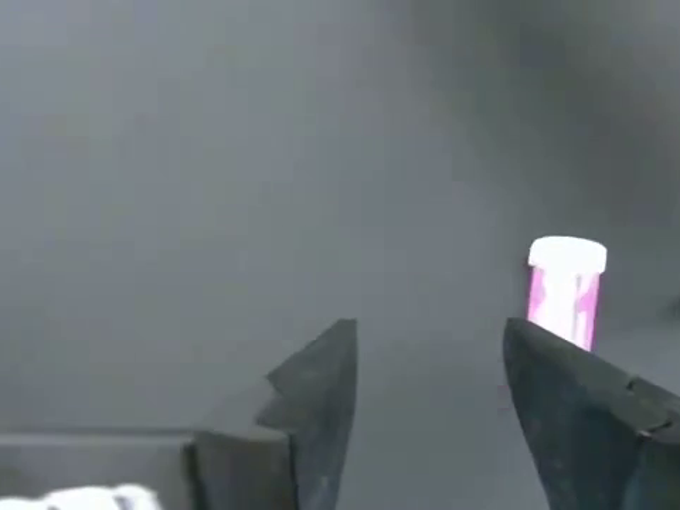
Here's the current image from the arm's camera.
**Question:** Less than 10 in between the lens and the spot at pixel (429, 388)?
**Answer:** yes

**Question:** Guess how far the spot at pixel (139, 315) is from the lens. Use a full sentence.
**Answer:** The distance between the lens and the spot at pixel (139, 315) is 8.0 in.

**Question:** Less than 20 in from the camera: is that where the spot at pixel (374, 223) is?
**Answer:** yes

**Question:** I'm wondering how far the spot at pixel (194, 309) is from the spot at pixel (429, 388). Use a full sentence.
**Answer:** The distance from the spot at pixel (429, 388) to the spot at pixel (194, 309) is 4.1 in.

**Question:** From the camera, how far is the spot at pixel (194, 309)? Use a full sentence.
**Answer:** Along the camera's viewing axis, the spot at pixel (194, 309) is 7.9 in out.

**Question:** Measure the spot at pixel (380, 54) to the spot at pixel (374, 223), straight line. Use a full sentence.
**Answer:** Measured point to point, the spot at pixel (380, 54) and the spot at pixel (374, 223) are 3.4 in apart.

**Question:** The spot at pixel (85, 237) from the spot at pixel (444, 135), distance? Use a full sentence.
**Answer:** Going straight from the spot at pixel (85, 237) to the spot at pixel (444, 135) covers 6.6 in.

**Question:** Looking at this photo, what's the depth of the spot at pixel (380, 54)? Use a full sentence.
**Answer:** The spot at pixel (380, 54) has a depth from the camera of 8.7 in.

